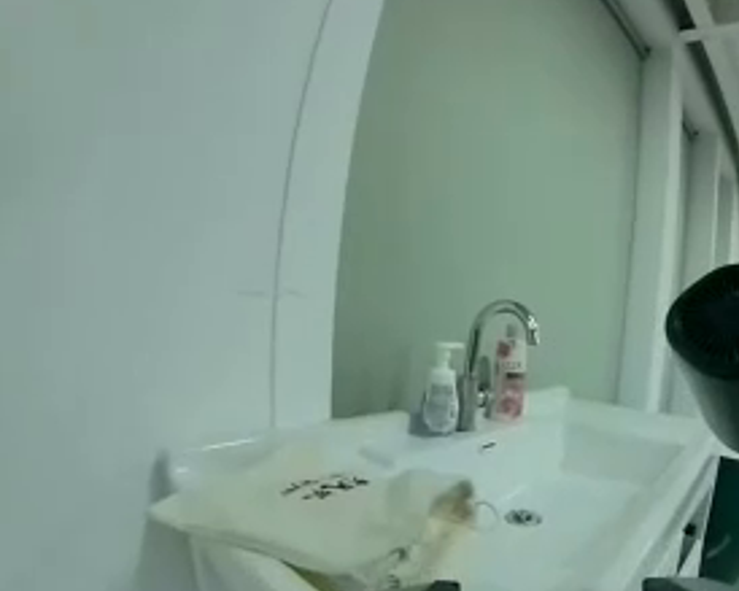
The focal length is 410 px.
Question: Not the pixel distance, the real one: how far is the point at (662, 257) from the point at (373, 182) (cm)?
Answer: 151 cm.

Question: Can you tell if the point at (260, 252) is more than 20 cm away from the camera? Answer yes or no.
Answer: Yes.

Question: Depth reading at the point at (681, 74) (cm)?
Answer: 176 cm.

